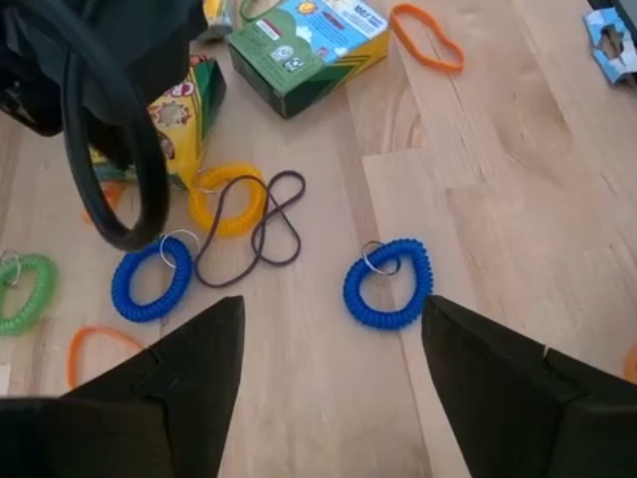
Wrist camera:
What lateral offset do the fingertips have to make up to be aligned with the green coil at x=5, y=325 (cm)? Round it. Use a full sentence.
In the left-right direction, the green coil at x=5, y=325 is displaced from the claw by 19 cm left.
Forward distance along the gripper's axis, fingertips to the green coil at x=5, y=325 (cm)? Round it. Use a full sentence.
In the gripper's forward direction, the gap from the tips to the green coil at x=5, y=325 measures 13 cm.
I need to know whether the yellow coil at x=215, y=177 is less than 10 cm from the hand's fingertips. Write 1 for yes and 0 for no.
0
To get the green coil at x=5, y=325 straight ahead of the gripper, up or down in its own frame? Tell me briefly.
Go down.
